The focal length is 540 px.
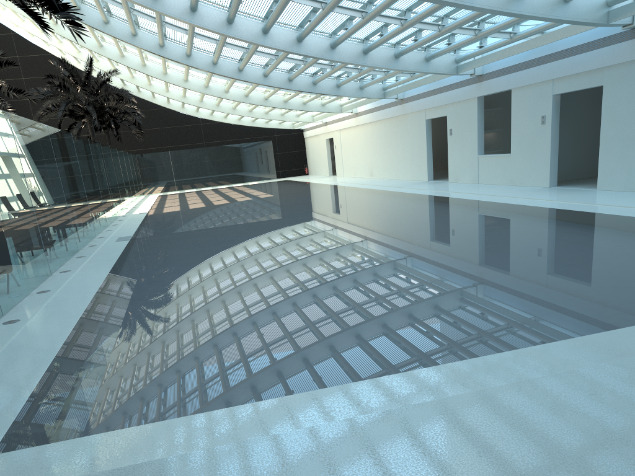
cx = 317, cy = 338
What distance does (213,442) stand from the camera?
10.5 feet

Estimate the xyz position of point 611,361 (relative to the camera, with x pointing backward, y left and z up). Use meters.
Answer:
(-3.62, -1.97, -0.15)

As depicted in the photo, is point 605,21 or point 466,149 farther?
point 466,149

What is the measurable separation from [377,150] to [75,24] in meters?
18.9

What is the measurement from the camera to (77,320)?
6.37 m

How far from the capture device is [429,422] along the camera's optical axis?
3103mm

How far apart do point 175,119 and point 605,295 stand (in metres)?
37.3

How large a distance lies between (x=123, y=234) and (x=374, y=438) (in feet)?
44.3

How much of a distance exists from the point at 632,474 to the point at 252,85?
24.2 m

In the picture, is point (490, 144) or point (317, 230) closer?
point (317, 230)

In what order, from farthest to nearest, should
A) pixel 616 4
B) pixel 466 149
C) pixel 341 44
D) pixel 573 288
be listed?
pixel 466 149 > pixel 341 44 > pixel 616 4 > pixel 573 288

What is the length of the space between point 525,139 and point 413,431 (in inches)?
563

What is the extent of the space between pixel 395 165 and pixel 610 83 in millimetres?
12930

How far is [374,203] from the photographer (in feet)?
51.3

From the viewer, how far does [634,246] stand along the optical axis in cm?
693

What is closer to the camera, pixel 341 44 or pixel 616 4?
pixel 616 4

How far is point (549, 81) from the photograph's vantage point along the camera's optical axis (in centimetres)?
1358

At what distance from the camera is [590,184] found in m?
14.0

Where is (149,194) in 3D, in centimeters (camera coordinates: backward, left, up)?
(-3686, 1148, 984)

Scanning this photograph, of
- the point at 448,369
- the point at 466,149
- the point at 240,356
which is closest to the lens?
the point at 448,369

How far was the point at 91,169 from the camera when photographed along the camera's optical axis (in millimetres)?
15997

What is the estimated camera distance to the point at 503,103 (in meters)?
18.7

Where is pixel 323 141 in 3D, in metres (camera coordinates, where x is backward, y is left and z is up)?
(-34.75, -0.38, 12.70)
